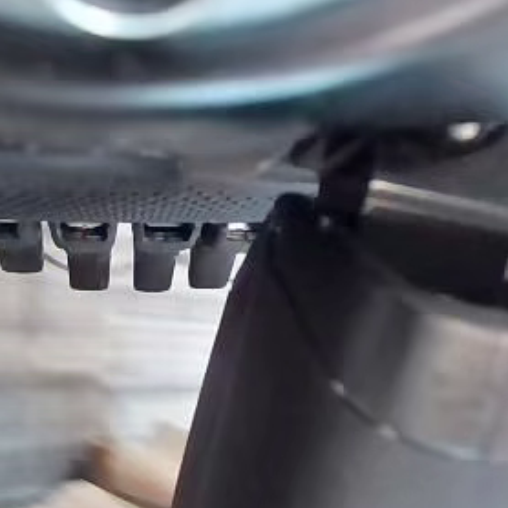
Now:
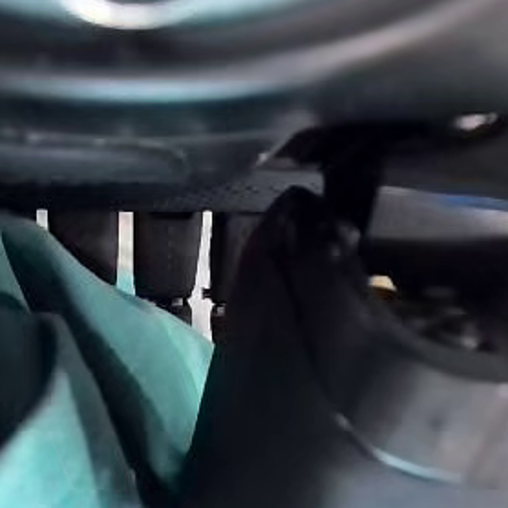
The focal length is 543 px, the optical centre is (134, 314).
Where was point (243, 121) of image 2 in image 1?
on the gripper
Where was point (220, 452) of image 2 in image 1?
on the gripper
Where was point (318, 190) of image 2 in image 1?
on the gripper
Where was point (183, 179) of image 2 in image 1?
on the gripper
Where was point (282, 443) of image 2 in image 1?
on the gripper
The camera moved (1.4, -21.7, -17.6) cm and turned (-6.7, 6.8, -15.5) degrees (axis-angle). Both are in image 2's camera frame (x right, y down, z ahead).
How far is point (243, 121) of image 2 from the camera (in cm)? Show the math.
In image 1: it moves with the camera, so can't triangulate
Depth by eye ≈ 5.5 cm
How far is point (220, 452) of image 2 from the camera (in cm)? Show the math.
In image 1: it moves with the camera, so can't triangulate
Depth by eye ≈ 6.6 cm
